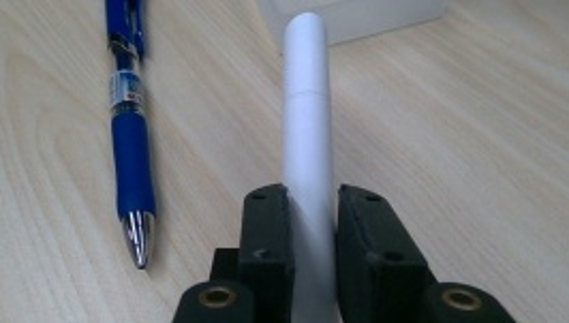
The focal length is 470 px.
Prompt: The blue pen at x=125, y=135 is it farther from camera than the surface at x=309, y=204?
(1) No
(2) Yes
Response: (2)

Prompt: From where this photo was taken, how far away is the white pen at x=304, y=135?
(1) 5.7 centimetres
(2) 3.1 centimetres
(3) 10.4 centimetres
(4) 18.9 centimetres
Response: (3)

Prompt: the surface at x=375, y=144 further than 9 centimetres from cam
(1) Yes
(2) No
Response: (1)

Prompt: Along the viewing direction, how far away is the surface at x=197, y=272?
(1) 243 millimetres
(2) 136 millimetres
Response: (2)

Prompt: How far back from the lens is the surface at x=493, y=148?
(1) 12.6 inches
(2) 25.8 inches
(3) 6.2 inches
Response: (3)

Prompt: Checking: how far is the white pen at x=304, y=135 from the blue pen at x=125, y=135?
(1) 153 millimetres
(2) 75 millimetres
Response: (2)

